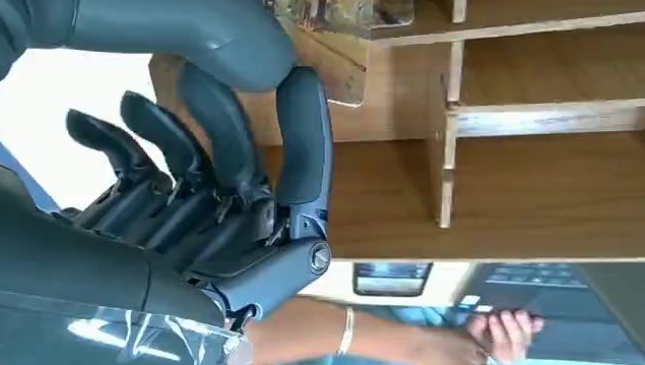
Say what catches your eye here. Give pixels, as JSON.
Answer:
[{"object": "card", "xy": [343, 9]}]

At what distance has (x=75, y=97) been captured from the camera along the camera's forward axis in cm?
30.2

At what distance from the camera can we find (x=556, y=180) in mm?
207

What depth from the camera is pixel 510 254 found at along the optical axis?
0.19 meters

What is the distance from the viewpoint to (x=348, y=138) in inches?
9.62

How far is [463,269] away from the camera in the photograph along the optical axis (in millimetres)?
486
